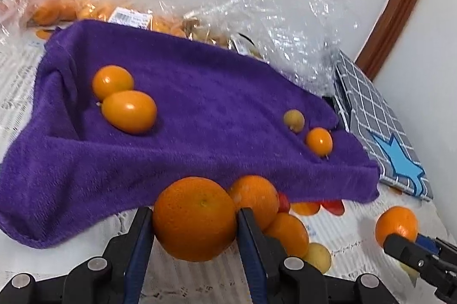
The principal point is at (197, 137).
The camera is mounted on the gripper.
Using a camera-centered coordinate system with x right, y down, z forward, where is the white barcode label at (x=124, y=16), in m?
(-0.101, -0.188, 0.332)

